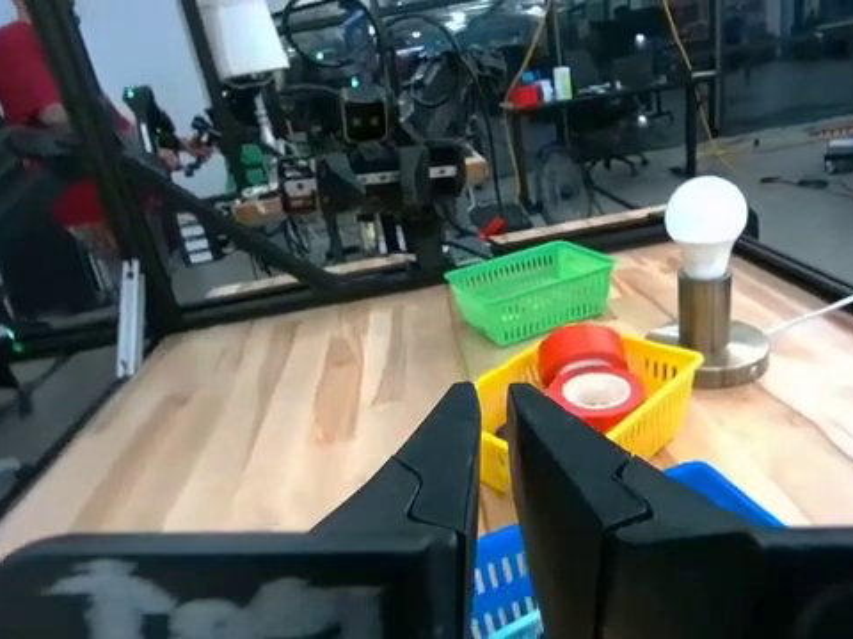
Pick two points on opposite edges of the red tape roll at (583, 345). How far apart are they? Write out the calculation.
True size ≈ 5.7 cm
Edges: (539, 360), (620, 341)
Apparent size = √((620 − 539)² + (360 − 341)²) = 83 px
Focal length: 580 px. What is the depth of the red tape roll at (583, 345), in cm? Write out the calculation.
Depth = focal length × true size ÷ apparent size = 580 × 5.7 ÷ 83 = 39.8 cm
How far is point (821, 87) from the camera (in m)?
4.01
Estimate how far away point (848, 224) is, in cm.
292.1
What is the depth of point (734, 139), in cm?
404.6
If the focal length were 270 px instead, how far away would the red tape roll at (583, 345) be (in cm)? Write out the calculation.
Depth = focal length × true size ÷ apparent size = 270 × 5.7 ÷ 83 = 18.5 cm
